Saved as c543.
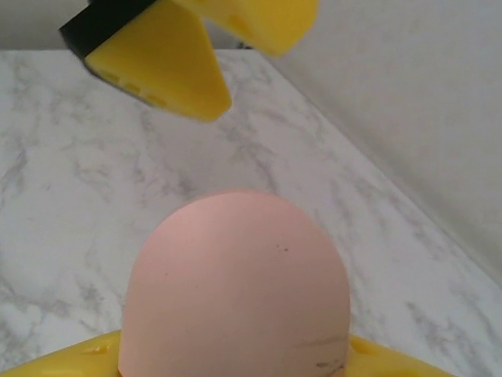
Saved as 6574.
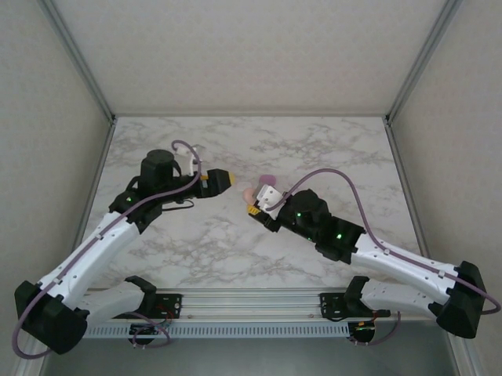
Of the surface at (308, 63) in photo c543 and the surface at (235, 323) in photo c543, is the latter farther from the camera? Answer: No.
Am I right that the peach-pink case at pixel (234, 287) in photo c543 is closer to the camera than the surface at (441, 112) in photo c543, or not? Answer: Yes.
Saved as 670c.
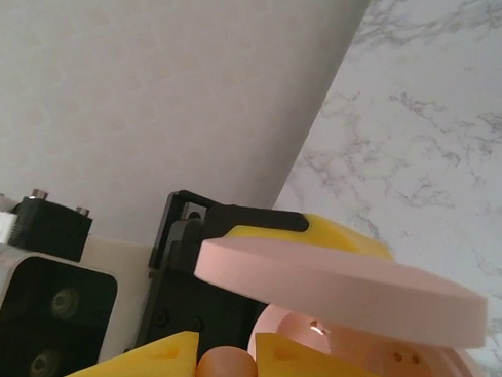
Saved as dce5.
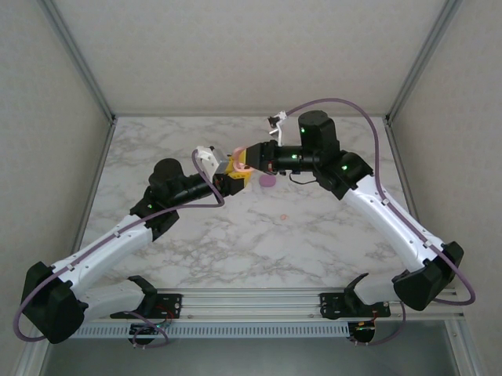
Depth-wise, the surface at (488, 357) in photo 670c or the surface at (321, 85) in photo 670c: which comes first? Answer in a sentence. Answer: The surface at (488, 357) in photo 670c sits closer.
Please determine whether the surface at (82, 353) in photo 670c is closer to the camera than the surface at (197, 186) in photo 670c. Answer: Yes.
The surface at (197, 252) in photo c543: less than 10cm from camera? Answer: Yes.
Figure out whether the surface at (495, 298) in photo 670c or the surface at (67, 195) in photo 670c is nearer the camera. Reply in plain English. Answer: The surface at (495, 298) in photo 670c, by the look of it.
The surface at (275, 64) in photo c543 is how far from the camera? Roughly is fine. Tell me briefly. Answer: About 83cm from the camera.
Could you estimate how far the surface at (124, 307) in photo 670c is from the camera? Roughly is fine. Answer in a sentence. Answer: Its depth is about 15cm.
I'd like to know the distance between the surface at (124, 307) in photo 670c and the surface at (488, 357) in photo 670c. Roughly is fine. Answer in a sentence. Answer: It comes to 37cm.
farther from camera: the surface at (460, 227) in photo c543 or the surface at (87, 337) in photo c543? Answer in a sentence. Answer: I think the surface at (460, 227) in photo c543.
